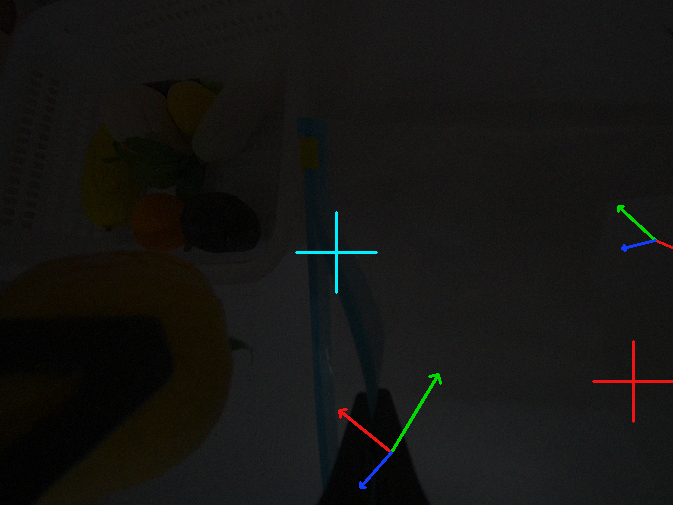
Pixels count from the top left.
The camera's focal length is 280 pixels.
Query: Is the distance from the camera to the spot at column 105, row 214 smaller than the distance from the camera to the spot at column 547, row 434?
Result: no
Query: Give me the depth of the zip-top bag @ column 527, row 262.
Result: about 222 mm
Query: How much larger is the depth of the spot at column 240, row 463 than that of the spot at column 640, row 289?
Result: about 111 mm
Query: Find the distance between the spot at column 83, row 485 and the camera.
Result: about 77 mm
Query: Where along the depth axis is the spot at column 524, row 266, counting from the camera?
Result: about 222 mm
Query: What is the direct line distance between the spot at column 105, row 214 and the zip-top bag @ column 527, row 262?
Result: about 446 mm
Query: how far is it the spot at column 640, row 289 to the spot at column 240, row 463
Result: about 384 mm
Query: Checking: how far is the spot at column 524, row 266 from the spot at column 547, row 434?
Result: about 123 mm
